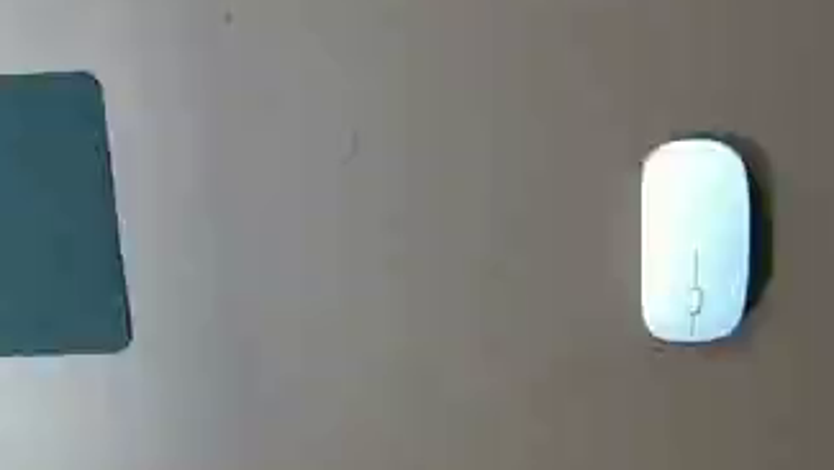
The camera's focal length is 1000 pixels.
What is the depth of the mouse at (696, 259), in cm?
55.7
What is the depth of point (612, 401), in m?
0.57
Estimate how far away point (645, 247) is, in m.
0.54
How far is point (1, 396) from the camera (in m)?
0.59
